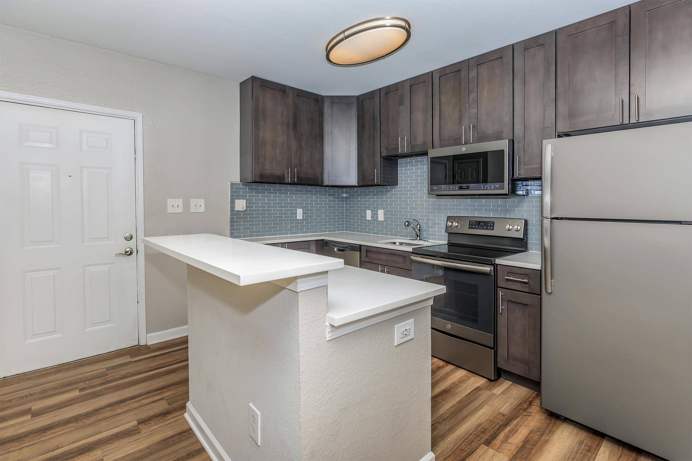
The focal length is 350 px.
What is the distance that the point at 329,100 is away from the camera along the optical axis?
13.0ft

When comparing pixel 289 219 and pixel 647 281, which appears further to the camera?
pixel 289 219

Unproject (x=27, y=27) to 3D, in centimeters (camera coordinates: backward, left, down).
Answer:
(-246, 226, -144)

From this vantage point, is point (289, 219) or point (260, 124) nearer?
point (260, 124)

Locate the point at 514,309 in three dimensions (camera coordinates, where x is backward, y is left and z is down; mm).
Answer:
(-2395, -1165, 546)

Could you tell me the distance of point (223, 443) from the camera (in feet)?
5.58

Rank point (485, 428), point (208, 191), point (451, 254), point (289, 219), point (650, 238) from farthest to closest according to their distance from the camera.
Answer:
1. point (289, 219)
2. point (208, 191)
3. point (451, 254)
4. point (485, 428)
5. point (650, 238)

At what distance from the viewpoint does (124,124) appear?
2.96m

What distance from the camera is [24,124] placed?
254 cm

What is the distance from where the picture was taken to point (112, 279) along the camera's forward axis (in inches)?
117

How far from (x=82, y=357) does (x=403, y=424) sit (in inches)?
109

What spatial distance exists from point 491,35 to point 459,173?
103cm

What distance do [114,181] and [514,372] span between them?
348 centimetres

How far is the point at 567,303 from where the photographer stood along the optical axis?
1972mm

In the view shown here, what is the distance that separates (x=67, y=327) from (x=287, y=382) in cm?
260

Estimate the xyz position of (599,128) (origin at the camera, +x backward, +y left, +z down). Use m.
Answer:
(-2.22, -1.62, -0.65)

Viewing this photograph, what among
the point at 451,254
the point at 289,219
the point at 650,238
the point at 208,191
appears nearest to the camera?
the point at 650,238

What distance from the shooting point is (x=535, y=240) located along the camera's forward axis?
9.25 feet

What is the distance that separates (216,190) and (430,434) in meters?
2.86

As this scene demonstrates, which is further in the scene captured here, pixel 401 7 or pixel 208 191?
pixel 208 191

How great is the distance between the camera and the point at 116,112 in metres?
2.89

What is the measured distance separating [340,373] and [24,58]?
3.16 m

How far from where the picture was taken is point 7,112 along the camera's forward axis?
2.48 m
